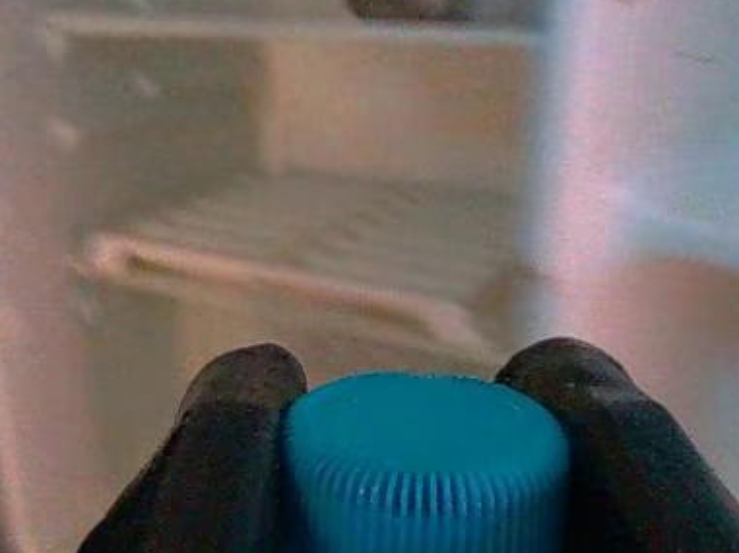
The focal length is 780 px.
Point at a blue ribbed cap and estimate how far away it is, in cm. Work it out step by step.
Location: (427, 480)
Endpoints: (288, 508), (563, 508)
Apparent size = 563 - 288 = 275 px
Physical size: about 2.5 cm
Depth = focal length * physical size / apparent size = 780 * 2.5 / 275 = 7.1 cm
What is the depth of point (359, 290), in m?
0.462
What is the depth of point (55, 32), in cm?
53.9
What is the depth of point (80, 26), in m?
0.531
